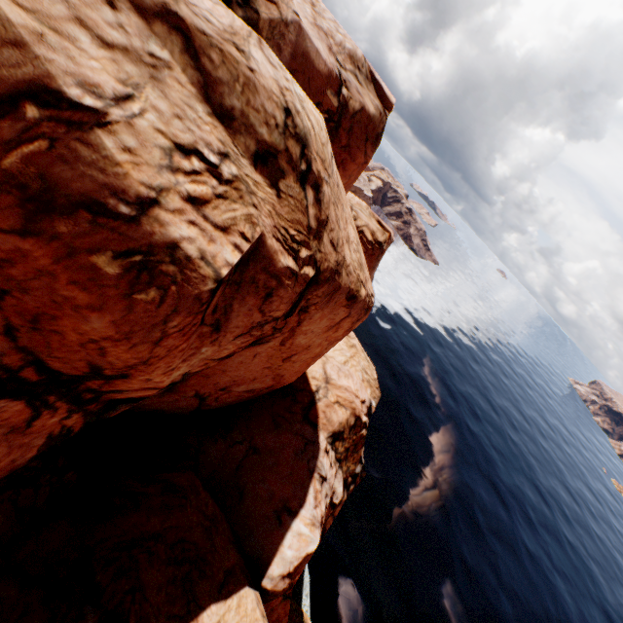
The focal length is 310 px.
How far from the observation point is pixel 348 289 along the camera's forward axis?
12.3 m

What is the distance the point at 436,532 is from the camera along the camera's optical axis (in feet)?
131

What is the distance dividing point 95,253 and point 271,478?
14.2 metres

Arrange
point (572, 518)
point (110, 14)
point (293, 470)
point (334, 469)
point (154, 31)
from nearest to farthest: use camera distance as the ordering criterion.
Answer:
point (110, 14) → point (154, 31) → point (293, 470) → point (334, 469) → point (572, 518)

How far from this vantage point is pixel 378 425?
4544cm

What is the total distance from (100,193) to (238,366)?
28.3 feet

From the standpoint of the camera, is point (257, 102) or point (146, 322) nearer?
point (146, 322)

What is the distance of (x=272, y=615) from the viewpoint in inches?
758

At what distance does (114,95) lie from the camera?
4613 mm

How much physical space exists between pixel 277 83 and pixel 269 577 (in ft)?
58.1

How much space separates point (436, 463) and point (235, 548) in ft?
149

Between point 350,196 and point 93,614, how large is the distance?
114 feet

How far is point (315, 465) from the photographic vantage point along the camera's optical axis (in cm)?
1641

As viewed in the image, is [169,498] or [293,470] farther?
[293,470]

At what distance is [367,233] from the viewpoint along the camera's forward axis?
110 feet

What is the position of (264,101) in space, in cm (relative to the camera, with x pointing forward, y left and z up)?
(726, 110, 489)

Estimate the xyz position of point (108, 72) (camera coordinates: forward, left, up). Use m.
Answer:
(4.65, 3.03, 3.57)

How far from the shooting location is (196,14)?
20.4ft

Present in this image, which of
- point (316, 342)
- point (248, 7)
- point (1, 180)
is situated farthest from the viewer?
point (316, 342)

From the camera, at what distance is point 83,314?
4.47 meters

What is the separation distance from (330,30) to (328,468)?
21.3 metres

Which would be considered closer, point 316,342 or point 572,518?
point 316,342

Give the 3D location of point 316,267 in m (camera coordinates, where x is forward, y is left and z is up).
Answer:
(9.68, -0.17, 1.38)
